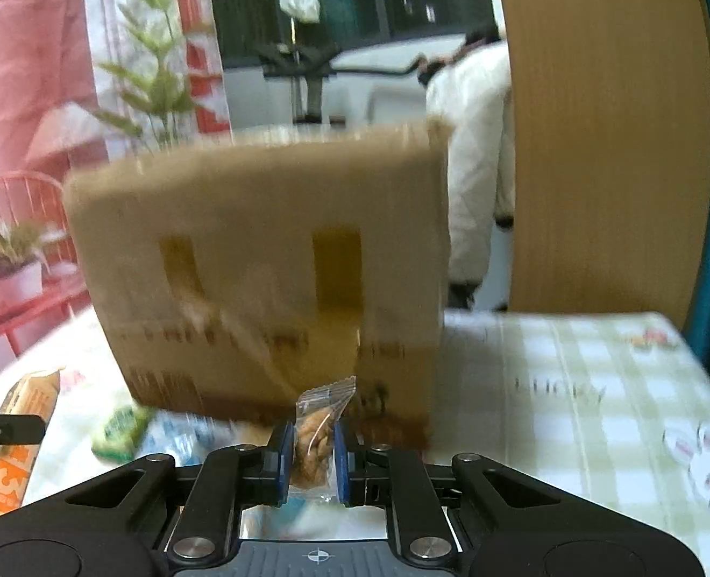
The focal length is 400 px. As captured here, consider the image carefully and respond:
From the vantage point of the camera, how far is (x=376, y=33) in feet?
4.676

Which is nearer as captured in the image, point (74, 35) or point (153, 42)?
point (74, 35)

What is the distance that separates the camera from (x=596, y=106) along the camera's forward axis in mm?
452

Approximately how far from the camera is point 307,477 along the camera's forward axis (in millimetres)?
120

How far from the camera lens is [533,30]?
0.461 meters

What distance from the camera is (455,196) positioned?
78.7cm

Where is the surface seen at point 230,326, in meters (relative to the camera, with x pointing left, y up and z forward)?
(0.090, -0.027, 0.279)

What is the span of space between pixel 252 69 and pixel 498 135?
124.0 centimetres

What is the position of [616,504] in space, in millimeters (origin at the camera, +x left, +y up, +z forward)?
(-197, -147, 216)

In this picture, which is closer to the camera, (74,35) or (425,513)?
(425,513)

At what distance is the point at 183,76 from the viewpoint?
3.245 ft

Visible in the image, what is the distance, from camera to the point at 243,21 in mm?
1560

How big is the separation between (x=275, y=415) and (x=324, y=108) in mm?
1540

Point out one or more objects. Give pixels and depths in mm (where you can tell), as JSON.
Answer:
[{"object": "table", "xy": [601, 391], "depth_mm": 330}, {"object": "cardboard box", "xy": [268, 282], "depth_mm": 257}, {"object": "small clear snack bag", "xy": [314, 439]}]

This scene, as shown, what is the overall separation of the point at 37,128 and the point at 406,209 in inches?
40.66

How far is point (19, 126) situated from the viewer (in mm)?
681

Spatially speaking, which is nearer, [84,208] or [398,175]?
[398,175]

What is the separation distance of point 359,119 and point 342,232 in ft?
4.718
